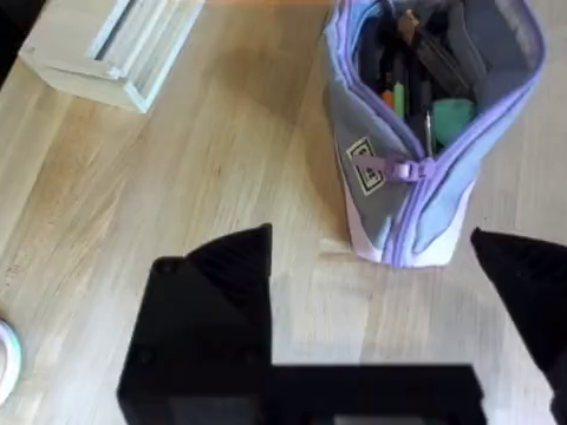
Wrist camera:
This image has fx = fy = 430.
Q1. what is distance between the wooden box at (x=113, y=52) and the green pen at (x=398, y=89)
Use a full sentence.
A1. Measured point to point, the wooden box at (x=113, y=52) and the green pen at (x=398, y=89) are 247 millimeters apart.

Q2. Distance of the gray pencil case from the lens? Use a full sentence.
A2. Seen from the camera, the gray pencil case lies at a depth of 273 millimeters.

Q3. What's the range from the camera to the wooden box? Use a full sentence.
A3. In camera coordinates, the wooden box has a depth of 380 millimeters.

